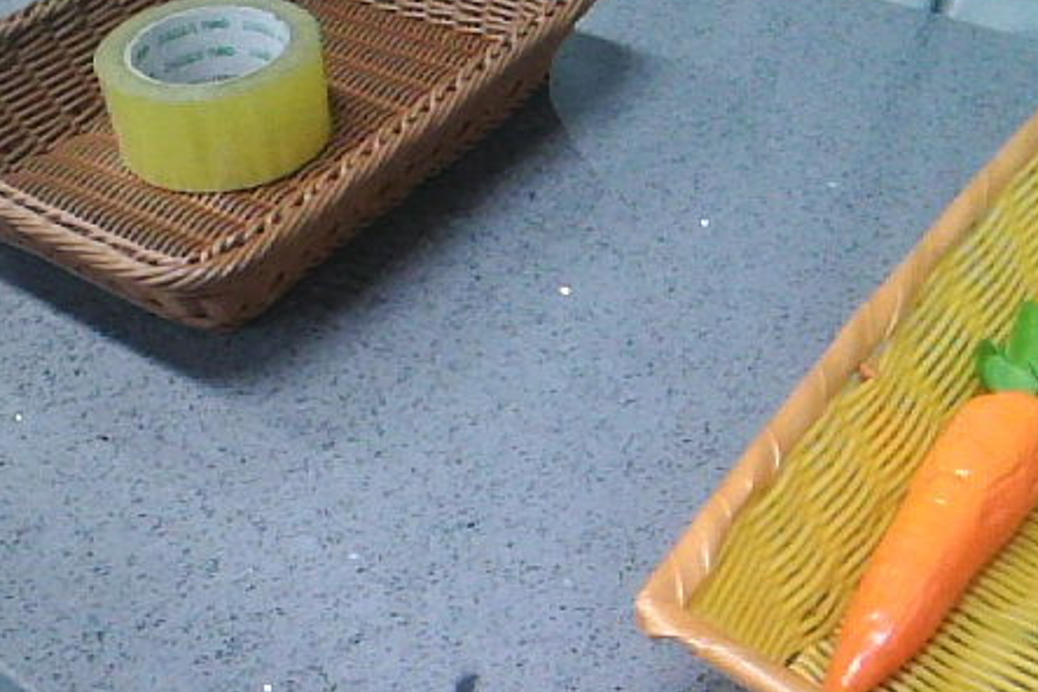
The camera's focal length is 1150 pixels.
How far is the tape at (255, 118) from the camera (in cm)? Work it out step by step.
True size ≈ 10.3 cm
Edges: (109, 108), (324, 77)
Size in the image = √((324 − 109)² + (108 − 77)²) = 217 px
Depth = focal length × true size ÷ size in the image = 1150 × 10.3 ÷ 217 = 54.6 cm
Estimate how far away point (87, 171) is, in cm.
59.3
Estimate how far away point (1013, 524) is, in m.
0.39
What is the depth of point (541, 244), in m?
0.55
